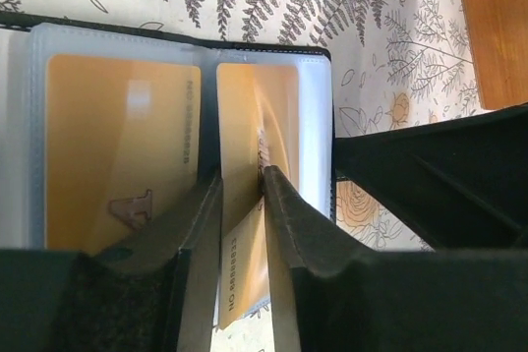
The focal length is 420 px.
> Please estimate the fingertips' distance from the gold card at (122, 102).
~5.9 cm
